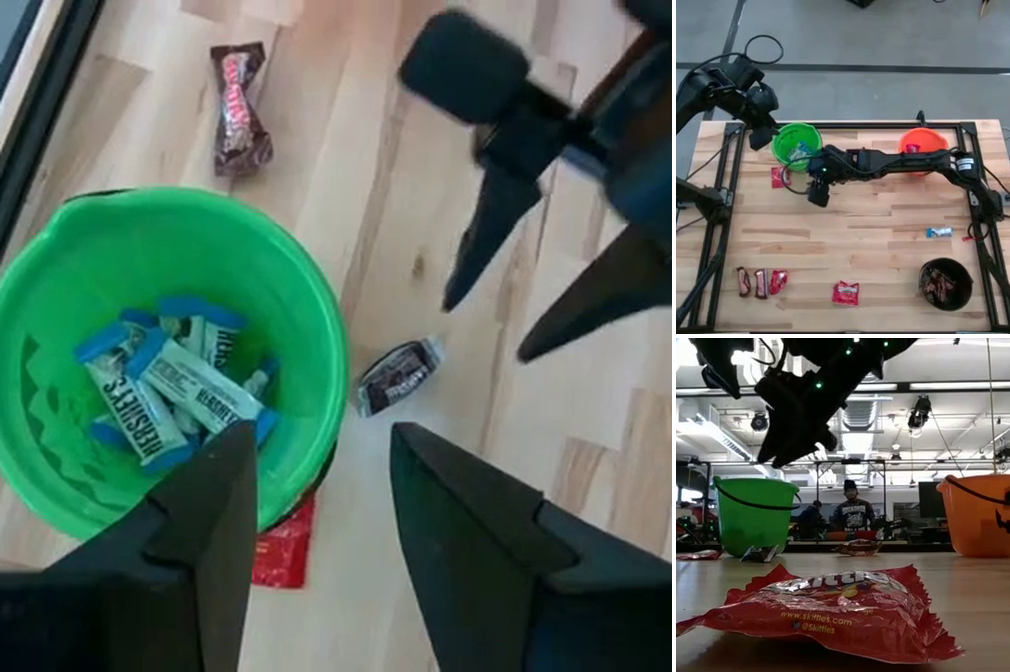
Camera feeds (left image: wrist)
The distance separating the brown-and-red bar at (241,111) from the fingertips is 34.7cm.
